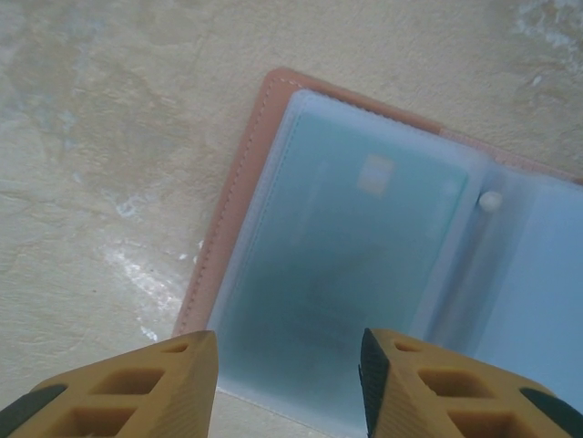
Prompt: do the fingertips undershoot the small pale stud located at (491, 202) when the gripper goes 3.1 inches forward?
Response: no

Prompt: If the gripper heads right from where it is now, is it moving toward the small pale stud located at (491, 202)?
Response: yes

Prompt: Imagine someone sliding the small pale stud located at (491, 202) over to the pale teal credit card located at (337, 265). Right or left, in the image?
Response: left

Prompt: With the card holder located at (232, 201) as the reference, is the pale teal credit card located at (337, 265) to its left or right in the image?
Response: right

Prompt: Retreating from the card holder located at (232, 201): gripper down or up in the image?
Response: down

